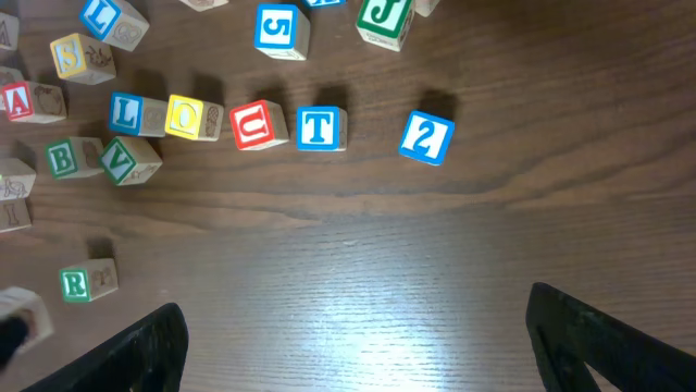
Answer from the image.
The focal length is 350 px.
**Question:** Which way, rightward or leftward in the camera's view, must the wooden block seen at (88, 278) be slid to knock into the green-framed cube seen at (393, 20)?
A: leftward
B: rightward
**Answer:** B

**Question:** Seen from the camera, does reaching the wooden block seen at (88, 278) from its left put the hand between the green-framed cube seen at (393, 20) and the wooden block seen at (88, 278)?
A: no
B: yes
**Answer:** A

